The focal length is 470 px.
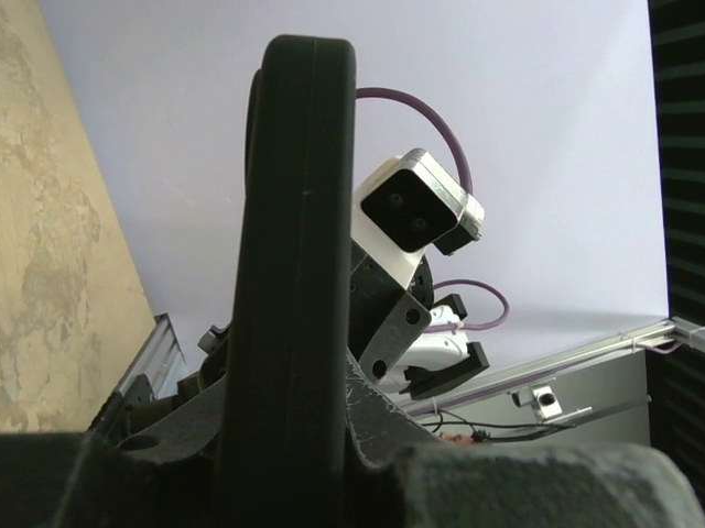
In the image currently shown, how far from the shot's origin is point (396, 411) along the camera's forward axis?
0.269 feet

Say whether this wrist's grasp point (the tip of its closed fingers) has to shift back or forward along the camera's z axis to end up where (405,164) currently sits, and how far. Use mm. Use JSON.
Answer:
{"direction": "forward", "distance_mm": 98}

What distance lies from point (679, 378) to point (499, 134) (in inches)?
113.91

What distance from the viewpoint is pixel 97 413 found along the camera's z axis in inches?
19.29

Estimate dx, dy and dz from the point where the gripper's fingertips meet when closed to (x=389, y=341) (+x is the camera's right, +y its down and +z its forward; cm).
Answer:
(3.4, 1.2, 8.9)

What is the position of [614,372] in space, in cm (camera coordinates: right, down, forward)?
(162.4, 67.7, 301.5)

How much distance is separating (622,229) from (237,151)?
70.4 centimetres

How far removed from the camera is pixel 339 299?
0.06 meters

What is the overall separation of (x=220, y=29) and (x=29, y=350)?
1.762ft

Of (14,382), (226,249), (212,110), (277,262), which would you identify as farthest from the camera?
(226,249)

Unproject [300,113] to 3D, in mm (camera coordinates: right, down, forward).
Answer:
(-8, -22, 69)

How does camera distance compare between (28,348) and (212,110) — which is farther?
(212,110)

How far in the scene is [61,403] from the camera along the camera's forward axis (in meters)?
0.43

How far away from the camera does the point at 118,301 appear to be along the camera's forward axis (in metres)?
0.63

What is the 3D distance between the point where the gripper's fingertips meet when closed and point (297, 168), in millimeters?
90

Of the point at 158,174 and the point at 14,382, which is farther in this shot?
the point at 158,174

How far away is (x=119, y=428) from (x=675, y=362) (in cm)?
329.9

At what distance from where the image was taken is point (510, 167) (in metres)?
0.83

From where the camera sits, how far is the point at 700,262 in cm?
242.2

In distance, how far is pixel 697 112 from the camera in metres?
2.16

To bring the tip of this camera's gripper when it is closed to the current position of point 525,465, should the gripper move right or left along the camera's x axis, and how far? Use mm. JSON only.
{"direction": "right", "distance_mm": 28}

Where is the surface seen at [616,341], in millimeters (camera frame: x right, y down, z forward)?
(508, 150, 937)

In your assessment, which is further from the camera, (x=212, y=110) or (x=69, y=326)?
(x=212, y=110)

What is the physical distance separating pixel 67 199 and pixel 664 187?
2.71m

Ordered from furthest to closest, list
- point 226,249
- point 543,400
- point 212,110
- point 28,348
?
point 543,400, point 226,249, point 212,110, point 28,348

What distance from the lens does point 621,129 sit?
2.760 ft

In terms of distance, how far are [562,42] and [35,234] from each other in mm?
812
